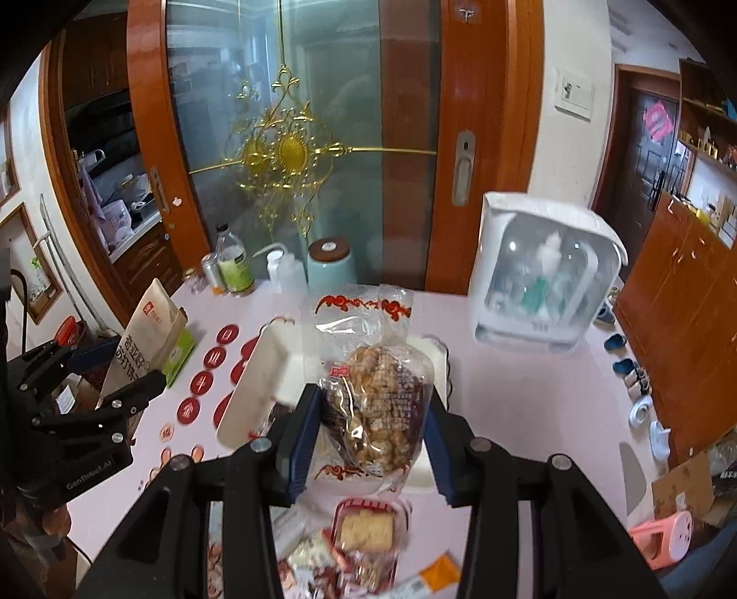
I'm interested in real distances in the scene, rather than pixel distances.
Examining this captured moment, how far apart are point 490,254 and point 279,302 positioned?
1.584 ft

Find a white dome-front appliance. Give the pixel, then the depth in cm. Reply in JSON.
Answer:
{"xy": [544, 286], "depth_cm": 43.0}

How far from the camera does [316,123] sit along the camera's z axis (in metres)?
0.457

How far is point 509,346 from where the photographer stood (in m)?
0.519

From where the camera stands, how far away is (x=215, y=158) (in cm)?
52.5

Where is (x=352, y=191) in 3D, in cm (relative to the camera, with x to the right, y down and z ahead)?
(-3.6, -27.2, 56.7)

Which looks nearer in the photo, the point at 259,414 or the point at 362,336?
the point at 362,336

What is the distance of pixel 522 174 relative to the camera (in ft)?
1.418

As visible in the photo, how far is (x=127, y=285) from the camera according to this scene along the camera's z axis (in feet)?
3.483

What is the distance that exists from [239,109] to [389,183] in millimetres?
383

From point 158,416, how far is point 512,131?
2.875ft

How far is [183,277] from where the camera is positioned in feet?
2.153

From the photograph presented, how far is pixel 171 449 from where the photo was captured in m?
0.383

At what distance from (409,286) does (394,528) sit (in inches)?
22.15

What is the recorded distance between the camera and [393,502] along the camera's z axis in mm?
344

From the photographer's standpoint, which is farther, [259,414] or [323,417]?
[259,414]

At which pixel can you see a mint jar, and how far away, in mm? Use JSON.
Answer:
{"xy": [330, 272], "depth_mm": 564}

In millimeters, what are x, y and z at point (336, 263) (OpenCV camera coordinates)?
(-67, -107, 554)

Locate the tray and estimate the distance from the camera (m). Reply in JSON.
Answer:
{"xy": [262, 377], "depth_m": 0.459}

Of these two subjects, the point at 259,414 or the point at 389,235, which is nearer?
the point at 259,414
